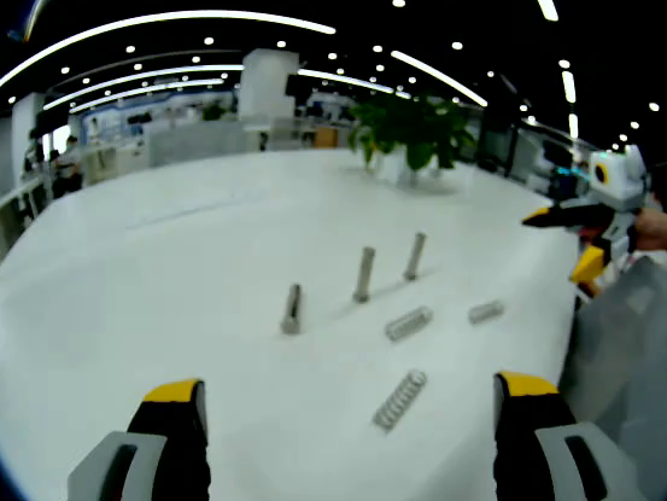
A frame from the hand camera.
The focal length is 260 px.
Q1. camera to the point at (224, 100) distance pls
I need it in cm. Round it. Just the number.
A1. 460

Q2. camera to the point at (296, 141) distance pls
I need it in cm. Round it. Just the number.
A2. 306

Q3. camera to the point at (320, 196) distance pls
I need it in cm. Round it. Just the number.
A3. 54

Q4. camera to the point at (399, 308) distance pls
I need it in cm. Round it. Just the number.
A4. 25

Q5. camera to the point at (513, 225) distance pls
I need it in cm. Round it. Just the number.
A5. 55

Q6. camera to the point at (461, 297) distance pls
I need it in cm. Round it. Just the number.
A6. 27

